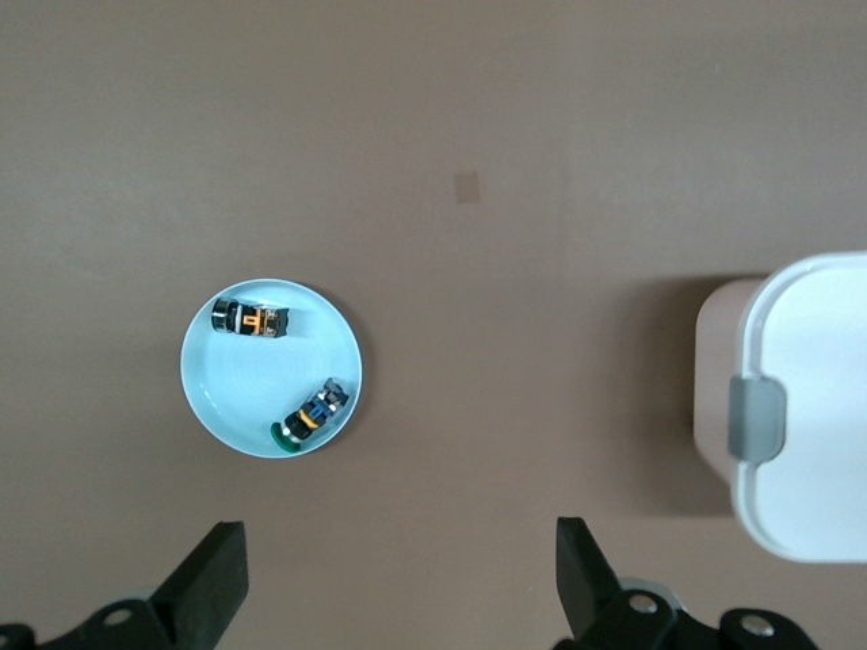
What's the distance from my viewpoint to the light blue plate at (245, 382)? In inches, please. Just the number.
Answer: 21.7
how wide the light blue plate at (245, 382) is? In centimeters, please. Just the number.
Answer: 18.6
